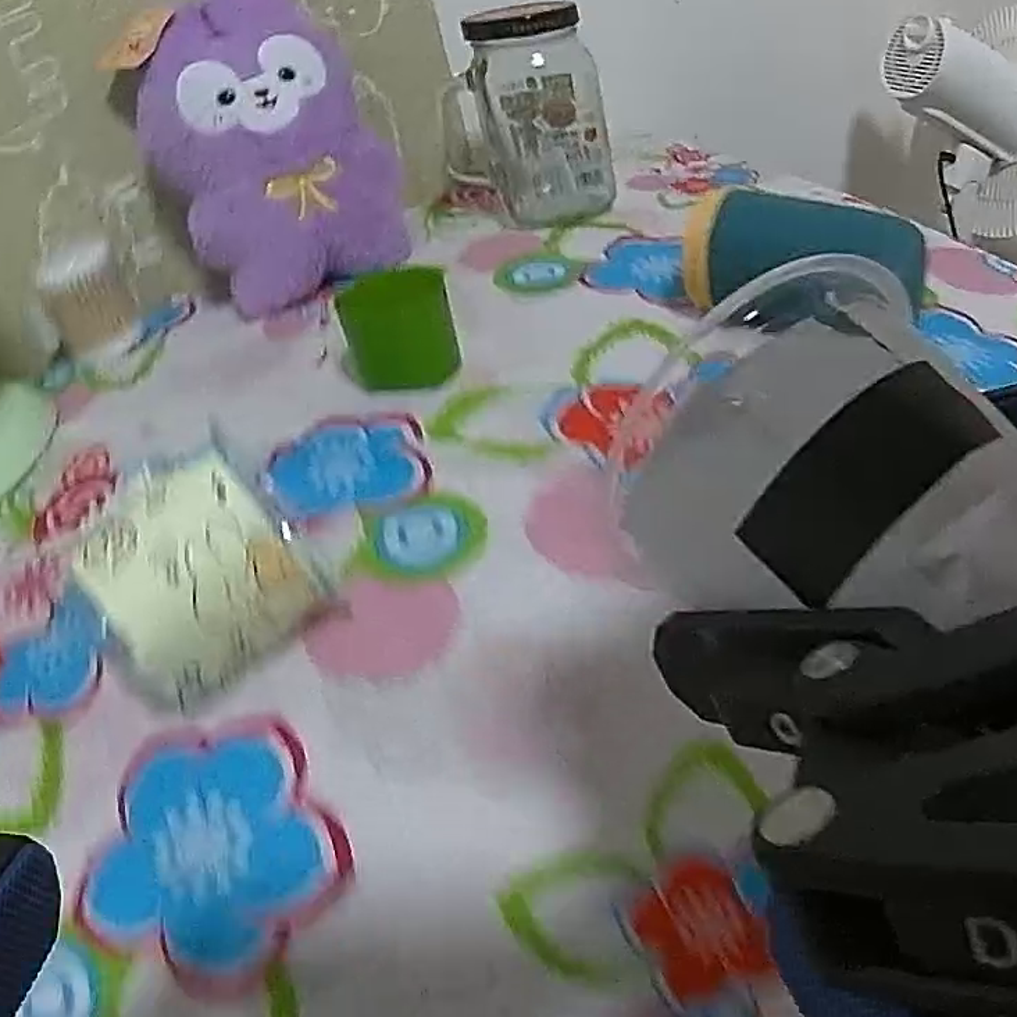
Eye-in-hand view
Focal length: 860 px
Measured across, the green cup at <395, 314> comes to 4.8 centimeters.
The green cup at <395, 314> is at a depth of 36.3 centimeters.
